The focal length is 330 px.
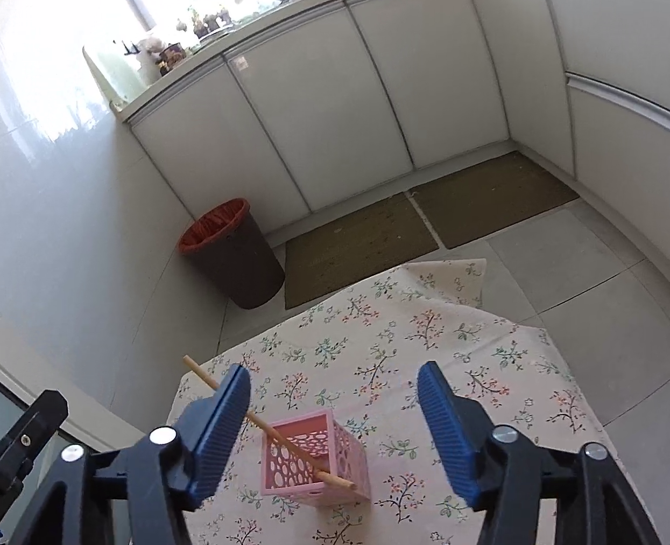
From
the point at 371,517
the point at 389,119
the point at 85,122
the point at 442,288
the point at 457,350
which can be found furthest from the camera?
the point at 389,119

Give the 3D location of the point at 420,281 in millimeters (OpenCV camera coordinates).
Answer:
(136, 14, 516)

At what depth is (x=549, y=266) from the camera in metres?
0.707

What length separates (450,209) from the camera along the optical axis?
1030 millimetres

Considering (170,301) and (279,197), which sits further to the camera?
(279,197)

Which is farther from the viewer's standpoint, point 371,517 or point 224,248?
point 224,248

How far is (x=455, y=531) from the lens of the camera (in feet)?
0.763

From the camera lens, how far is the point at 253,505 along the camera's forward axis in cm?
33.3

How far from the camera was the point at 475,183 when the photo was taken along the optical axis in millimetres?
1076

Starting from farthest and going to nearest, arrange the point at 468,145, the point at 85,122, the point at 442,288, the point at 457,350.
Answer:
the point at 468,145, the point at 85,122, the point at 442,288, the point at 457,350

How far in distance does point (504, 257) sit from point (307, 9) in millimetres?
905

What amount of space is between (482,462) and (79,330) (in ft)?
2.436

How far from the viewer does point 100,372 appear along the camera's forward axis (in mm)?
550

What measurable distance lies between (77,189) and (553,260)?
1219 millimetres

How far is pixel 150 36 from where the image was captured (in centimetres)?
108.3

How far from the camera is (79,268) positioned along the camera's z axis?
587 millimetres

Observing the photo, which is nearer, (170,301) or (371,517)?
(371,517)

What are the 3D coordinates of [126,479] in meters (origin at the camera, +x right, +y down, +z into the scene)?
(-0.052, 0.051, 0.058)

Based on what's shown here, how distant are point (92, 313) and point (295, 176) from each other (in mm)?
775

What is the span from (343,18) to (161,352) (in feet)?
3.539

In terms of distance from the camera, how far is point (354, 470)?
0.944ft

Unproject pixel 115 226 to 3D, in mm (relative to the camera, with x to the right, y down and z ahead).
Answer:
(-587, -128, 744)

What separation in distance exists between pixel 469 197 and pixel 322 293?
0.582 m
